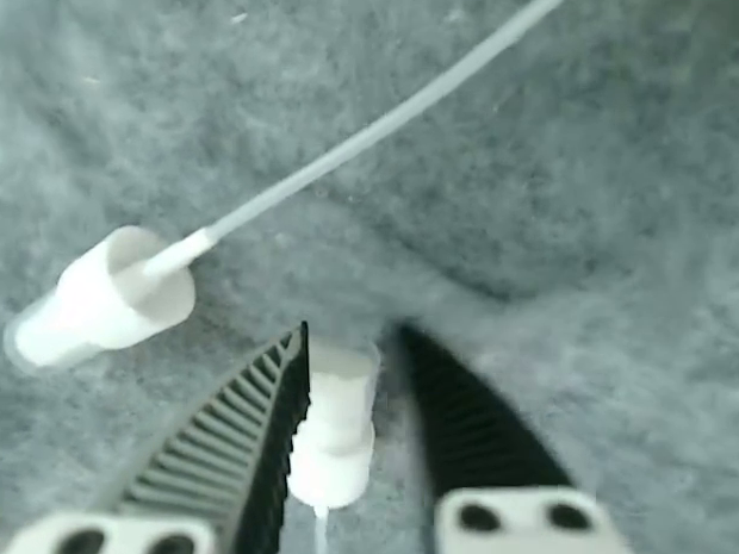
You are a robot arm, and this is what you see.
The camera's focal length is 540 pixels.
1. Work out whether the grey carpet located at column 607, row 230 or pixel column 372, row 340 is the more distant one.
Pixel column 372, row 340
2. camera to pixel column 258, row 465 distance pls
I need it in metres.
0.090 meters
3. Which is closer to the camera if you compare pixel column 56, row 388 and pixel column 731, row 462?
Pixel column 731, row 462
